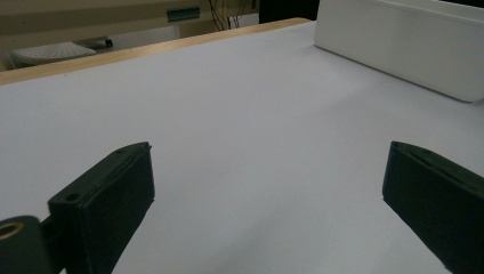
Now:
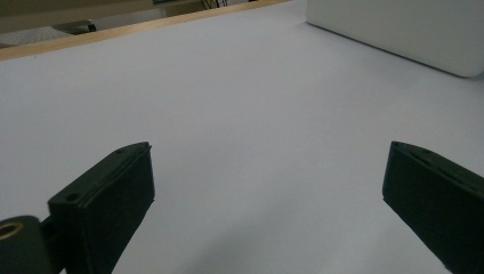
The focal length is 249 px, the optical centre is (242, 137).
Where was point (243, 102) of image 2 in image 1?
[254, 121]
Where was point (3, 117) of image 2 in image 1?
[38, 130]
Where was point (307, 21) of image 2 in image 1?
[315, 44]
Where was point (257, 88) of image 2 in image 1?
[267, 109]
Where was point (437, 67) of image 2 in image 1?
[441, 92]
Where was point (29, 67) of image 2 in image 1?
[59, 85]
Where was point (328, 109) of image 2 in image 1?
[334, 130]
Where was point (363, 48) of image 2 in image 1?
[369, 71]
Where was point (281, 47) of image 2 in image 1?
[290, 69]
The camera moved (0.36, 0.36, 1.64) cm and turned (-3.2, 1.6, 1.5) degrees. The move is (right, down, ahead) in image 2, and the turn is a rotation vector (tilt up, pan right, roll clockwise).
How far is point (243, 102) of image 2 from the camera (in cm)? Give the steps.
Same point in image 1: (254, 121)
Lens distortion: small
Without the rotation = (254, 121) rotated by (3.2, -1.6, -1.5) degrees = (246, 107)
Parallax in y = 107 − 102 = 5 px, too small to triangulate
Depth by eye ≈ 24.9 cm
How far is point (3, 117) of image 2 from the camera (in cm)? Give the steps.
Same point in image 1: (38, 130)
Lens distortion: small
Without the rotation = (38, 130) rotated by (3.2, -1.6, -1.5) degrees = (25, 121)
Parallax in x = 25 − 3 = 22 px
Pixels from centre = 25 − 242 = -217 px
Depth = (focal length × move right − pixels from centre × move ahead) ÷ parallax = (249 × 0.36 − (-217) × 1.64) ÷ 22 = (89.64 − (-355.88)) ÷ 22 = 445.52 ÷ 22 = 20.3 cm
